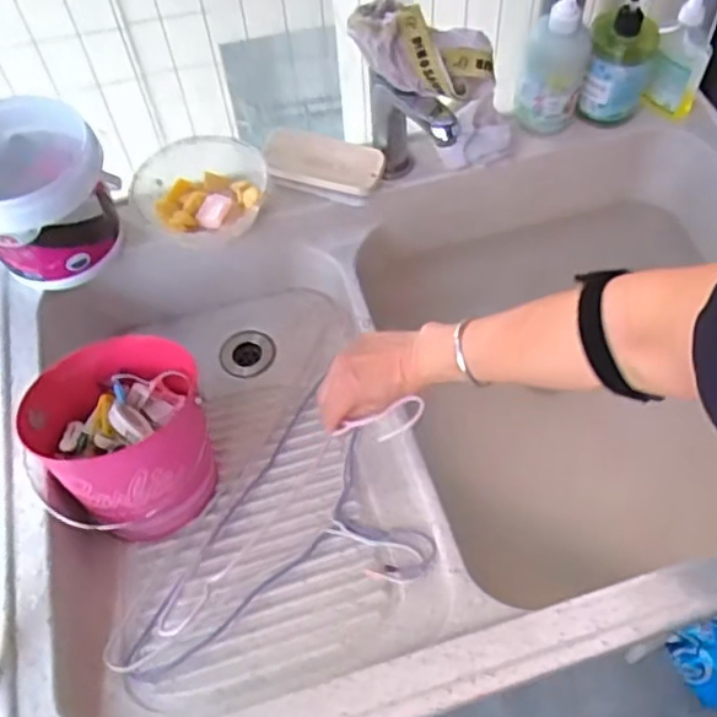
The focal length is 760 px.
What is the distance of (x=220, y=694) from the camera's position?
60.8cm

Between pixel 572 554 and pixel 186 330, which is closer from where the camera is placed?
pixel 572 554

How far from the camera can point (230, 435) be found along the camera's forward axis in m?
0.810

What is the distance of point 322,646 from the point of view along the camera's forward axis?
62.7cm

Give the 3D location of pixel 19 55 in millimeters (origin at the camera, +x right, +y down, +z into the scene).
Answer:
(-399, -357, 903)

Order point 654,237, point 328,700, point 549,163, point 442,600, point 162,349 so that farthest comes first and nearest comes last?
point 654,237
point 549,163
point 162,349
point 442,600
point 328,700

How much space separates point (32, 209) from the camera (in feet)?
2.297

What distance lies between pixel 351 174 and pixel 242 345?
0.237 meters

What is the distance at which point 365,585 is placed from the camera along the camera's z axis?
0.658 meters

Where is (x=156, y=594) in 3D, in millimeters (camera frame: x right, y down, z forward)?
(-176, 207, 685)

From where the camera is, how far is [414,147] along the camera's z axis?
35.38 inches

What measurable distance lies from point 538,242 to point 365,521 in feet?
1.459

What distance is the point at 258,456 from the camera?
78.4 centimetres

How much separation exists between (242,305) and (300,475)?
0.824ft

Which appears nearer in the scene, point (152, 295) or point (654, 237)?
point (152, 295)

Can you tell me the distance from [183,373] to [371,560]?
247 millimetres

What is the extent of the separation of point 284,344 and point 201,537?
24.5 cm

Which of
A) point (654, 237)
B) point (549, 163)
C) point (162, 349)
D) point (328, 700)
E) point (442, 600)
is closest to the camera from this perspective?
point (328, 700)

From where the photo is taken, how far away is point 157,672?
0.626m

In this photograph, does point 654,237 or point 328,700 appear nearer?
point 328,700

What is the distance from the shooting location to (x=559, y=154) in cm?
85.4

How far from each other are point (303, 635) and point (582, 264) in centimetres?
60.1

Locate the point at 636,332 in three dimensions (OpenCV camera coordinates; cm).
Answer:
(16.3, -1.6, 43.5)
